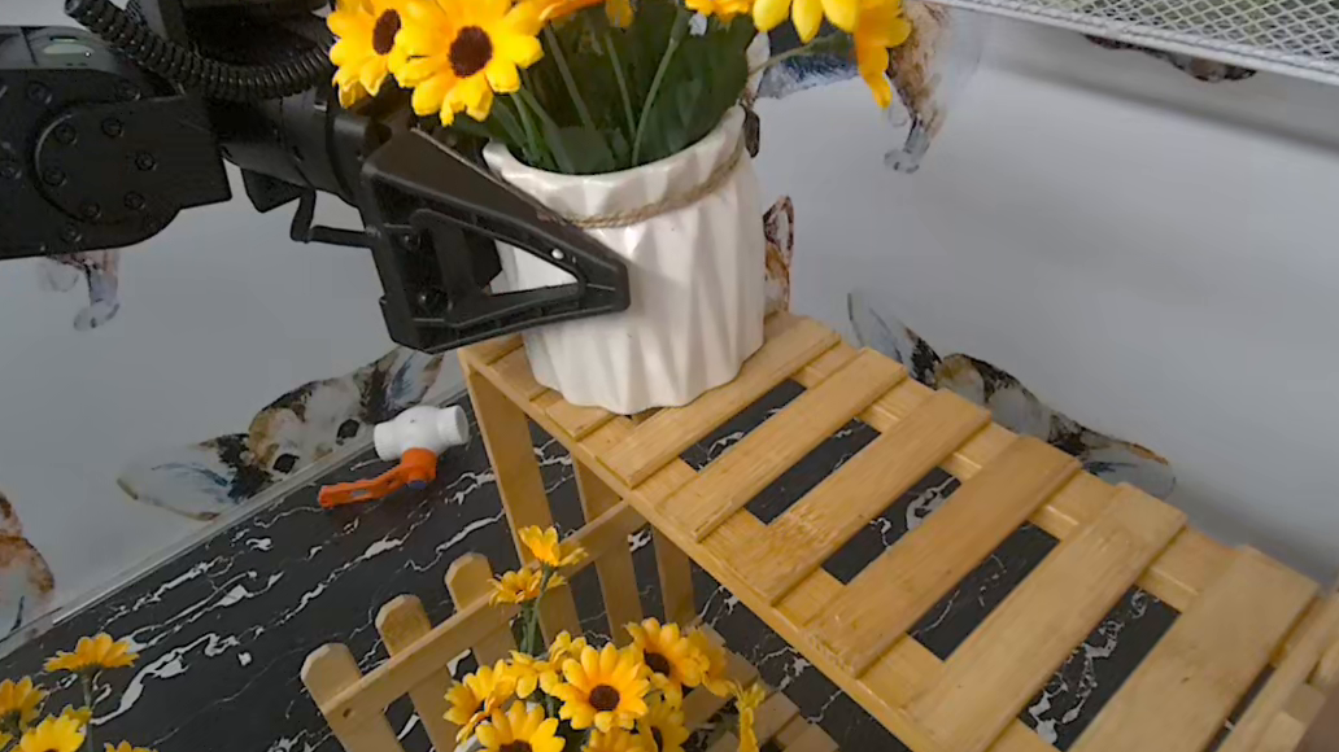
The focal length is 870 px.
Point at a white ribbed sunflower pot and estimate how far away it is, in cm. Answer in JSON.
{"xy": [667, 213], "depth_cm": 25.8}
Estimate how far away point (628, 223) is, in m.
0.257
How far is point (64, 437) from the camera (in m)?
0.666
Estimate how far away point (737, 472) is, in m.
0.269
